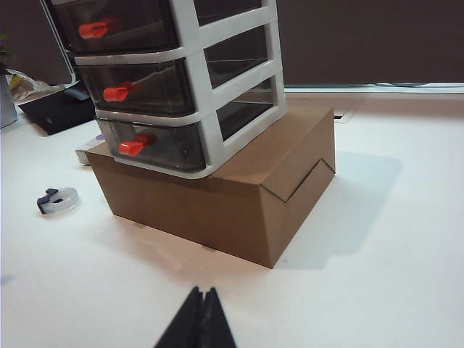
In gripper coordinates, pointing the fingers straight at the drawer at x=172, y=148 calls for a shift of 5.0 centimetres left and 4.8 centimetres down.
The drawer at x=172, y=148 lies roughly 20.2 centimetres from the fingertips.
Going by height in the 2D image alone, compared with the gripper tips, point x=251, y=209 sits higher.
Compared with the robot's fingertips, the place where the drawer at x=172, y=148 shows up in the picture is higher.
